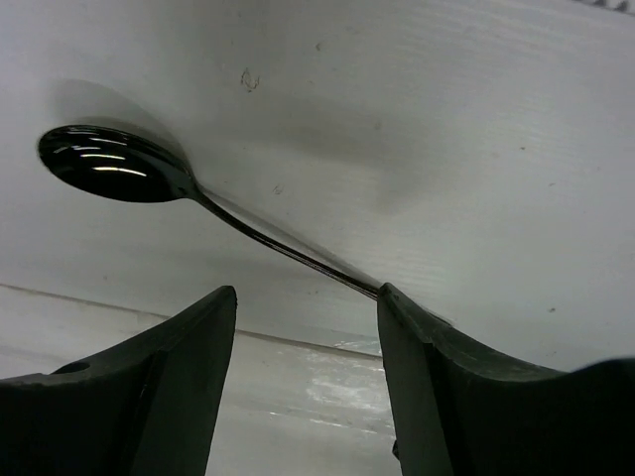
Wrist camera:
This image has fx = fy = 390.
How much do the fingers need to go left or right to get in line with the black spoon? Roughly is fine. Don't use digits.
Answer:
seven centimetres to the left
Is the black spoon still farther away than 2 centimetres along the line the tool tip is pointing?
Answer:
yes
